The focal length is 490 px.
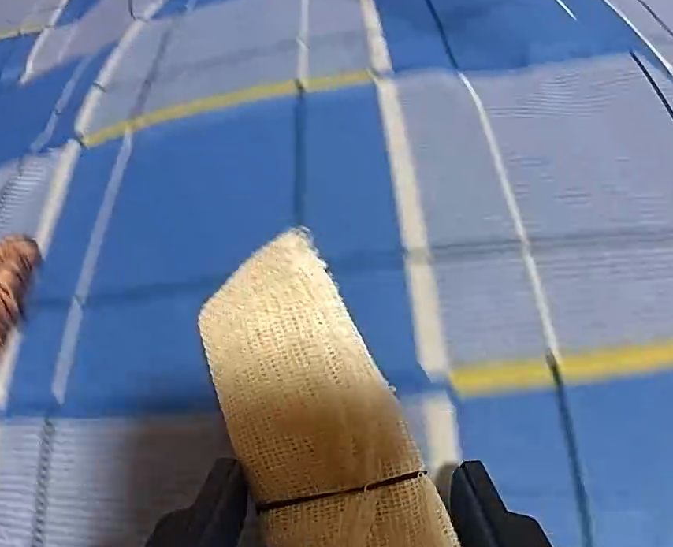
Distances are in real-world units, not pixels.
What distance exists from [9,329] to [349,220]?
156 millimetres

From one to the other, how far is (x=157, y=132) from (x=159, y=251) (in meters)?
0.082

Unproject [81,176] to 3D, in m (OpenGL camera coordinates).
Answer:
(-0.133, 0.055, -0.227)

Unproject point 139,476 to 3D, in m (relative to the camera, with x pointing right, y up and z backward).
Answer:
(-0.064, -0.063, -0.136)

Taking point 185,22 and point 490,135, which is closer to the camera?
point 490,135

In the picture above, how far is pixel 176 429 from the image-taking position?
14.4 cm

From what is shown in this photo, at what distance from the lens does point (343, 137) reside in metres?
0.208

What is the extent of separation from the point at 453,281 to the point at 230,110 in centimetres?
14.6

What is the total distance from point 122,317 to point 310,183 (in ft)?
0.298

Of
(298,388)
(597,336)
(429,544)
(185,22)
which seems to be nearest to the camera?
(429,544)

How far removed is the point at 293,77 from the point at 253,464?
200 mm

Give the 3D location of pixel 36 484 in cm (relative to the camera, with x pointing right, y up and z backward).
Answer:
(-10.9, -7.2, -13.8)

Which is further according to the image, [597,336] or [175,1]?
[175,1]

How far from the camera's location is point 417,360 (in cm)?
14.6

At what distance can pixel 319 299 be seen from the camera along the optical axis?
0.411 ft

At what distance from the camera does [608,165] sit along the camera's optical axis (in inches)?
6.98

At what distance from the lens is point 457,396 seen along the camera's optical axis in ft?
0.450

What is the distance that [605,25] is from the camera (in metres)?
0.238

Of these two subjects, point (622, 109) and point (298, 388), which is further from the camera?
point (622, 109)

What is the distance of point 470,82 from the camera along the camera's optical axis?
218mm

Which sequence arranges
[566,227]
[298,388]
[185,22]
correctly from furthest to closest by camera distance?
[185,22] → [566,227] → [298,388]

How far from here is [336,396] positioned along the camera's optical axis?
11.3 cm

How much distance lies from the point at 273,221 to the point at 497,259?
0.278ft
